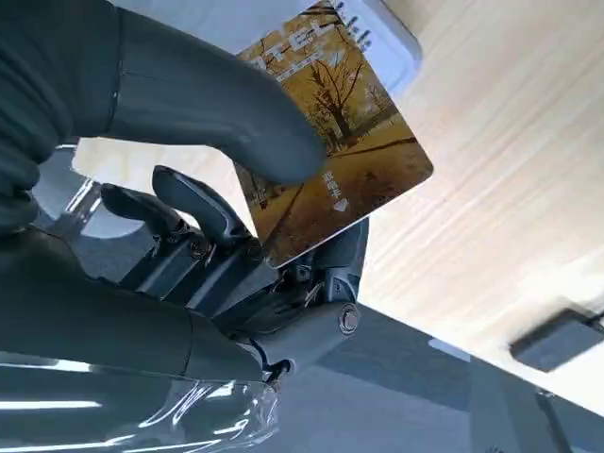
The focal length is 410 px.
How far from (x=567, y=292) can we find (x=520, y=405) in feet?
4.008

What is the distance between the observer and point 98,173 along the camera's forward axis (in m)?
0.249

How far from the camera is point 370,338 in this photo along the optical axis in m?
1.580

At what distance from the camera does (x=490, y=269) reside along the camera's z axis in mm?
316

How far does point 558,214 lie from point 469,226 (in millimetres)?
63

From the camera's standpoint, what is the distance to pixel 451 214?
279 mm

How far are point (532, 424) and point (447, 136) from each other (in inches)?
55.45

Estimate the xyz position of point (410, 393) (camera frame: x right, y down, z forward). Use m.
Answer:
(0.500, 0.770, 1.854)

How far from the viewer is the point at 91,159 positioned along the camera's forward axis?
9.57 inches

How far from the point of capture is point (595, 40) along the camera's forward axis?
20.2cm

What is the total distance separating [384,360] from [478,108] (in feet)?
5.240

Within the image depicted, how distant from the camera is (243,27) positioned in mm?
192

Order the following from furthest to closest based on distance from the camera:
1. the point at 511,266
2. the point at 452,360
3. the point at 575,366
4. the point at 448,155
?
the point at 452,360, the point at 575,366, the point at 511,266, the point at 448,155

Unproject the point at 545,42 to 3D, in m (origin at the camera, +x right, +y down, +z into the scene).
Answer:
(0.126, -0.095, 0.204)

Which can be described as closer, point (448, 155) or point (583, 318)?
point (448, 155)

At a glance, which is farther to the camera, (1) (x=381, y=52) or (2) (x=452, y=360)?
(2) (x=452, y=360)

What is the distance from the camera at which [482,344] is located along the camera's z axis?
380 mm

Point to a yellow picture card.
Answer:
(335, 142)
